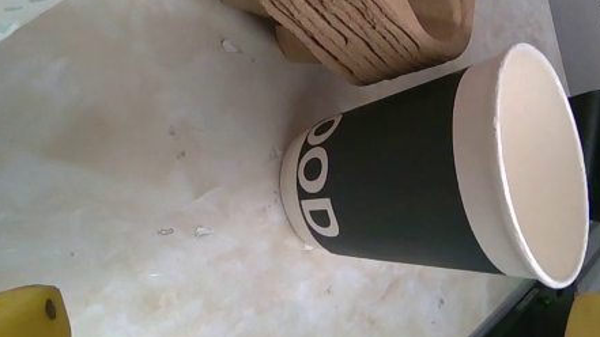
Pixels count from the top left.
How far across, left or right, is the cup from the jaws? right: 0.045m
